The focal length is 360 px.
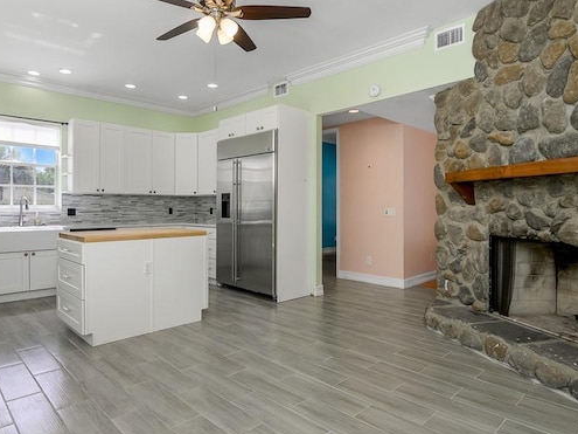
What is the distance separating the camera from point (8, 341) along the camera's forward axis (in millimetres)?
3036

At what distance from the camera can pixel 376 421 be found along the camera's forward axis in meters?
2.04

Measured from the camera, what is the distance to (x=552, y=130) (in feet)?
9.21

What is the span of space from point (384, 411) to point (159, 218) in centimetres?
519

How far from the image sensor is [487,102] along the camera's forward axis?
333cm

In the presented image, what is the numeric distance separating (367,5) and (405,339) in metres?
2.98

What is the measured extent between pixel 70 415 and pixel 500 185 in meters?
3.61

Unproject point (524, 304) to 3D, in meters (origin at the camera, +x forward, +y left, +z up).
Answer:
(3.52, -2.16, -0.80)

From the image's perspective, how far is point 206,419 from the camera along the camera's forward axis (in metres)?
2.00

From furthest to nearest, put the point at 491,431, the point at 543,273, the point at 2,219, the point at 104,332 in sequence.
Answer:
the point at 2,219 > the point at 543,273 > the point at 104,332 > the point at 491,431

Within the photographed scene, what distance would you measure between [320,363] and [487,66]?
2938 millimetres

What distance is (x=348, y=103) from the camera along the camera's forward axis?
4.43 meters

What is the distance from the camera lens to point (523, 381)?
101 inches

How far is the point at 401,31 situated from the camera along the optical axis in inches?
147

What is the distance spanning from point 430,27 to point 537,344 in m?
2.96

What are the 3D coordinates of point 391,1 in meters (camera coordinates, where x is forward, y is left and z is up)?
(3.21, -0.89, 1.88)

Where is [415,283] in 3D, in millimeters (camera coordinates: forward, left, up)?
(5764, -1929, -1024)

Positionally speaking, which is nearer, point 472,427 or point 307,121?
point 472,427

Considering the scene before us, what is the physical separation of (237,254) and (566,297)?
3598 mm

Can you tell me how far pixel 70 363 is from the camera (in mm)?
2637

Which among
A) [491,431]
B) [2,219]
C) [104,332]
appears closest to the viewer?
[491,431]

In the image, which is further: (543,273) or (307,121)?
(307,121)

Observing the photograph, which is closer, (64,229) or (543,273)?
(543,273)
